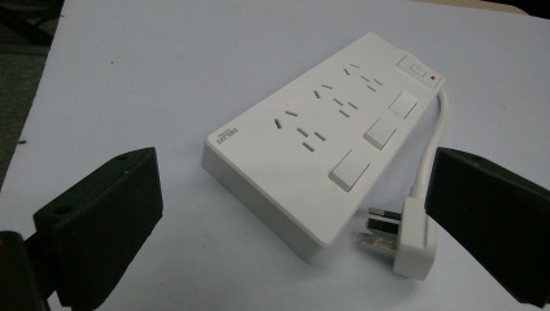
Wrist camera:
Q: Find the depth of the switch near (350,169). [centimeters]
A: 16.2
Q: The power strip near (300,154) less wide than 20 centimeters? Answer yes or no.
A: yes
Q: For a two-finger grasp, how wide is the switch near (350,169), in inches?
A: 0.5
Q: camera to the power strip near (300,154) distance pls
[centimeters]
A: 16.1
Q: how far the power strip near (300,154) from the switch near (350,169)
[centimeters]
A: 3.0
